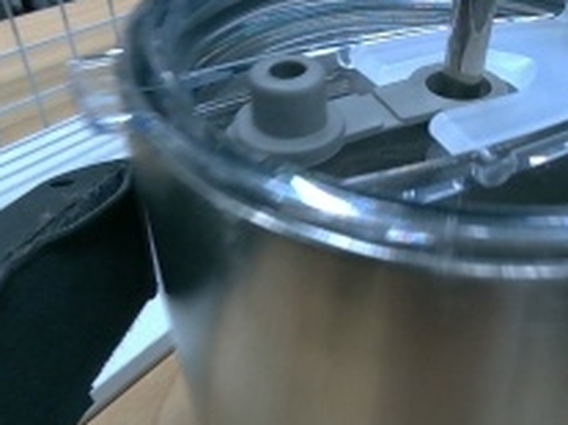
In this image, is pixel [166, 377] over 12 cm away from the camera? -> Yes
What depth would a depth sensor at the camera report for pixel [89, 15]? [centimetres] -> 46.2 cm
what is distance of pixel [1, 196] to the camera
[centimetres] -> 29.7 cm
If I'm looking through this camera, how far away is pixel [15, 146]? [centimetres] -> 32.7 cm
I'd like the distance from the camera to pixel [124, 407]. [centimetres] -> 22.4 cm
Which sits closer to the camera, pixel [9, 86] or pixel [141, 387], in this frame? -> Pixel [141, 387]
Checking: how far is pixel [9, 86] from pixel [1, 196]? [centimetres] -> 11.7 cm
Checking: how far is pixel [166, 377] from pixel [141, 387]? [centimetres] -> 0.9 cm
